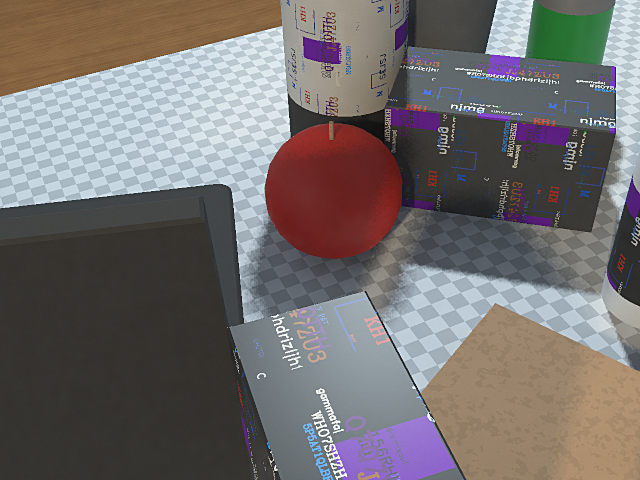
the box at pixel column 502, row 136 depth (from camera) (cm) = 44.0
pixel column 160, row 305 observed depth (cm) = 22.0
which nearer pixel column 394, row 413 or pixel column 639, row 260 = pixel column 394, row 413
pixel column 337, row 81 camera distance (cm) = 47.9
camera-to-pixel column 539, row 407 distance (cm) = 35.2
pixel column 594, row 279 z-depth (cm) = 44.0
